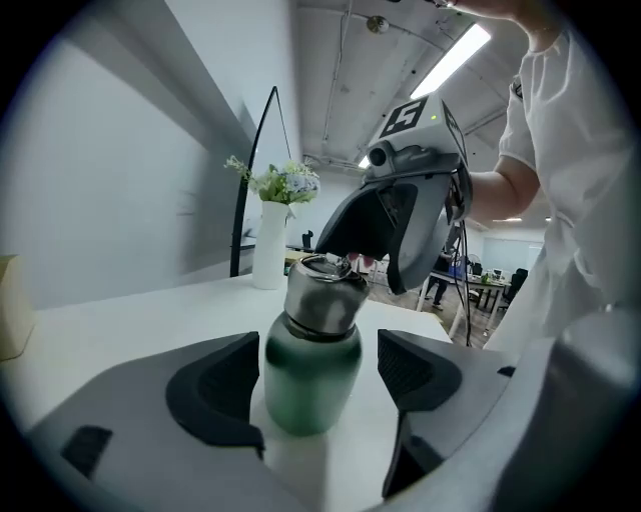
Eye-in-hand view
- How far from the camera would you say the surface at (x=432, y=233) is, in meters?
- roughly 0.07 meters
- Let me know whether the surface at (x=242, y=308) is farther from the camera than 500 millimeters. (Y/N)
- N
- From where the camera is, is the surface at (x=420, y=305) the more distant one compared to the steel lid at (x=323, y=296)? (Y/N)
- Y
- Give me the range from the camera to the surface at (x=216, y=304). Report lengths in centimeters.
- roughly 27 centimeters
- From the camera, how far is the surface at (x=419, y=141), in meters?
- roughly 0.09 meters
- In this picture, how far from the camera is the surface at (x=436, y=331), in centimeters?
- roughly 29 centimeters
